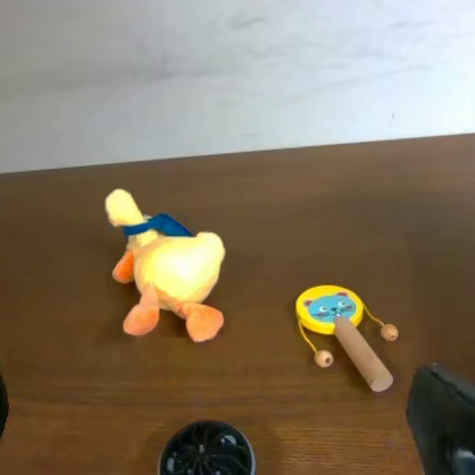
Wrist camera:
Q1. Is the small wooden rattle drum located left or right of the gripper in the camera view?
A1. right

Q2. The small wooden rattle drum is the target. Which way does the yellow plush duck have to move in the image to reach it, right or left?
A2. right

